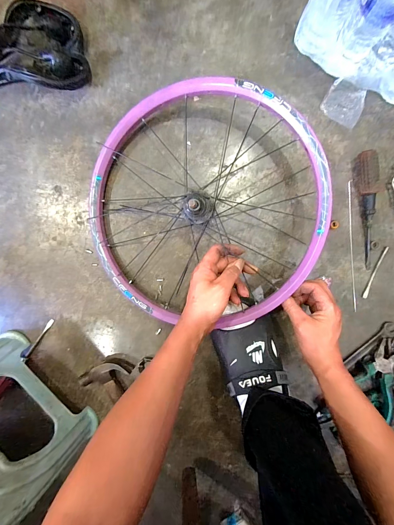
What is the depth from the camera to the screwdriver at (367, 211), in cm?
45.2
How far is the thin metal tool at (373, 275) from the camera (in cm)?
47.6
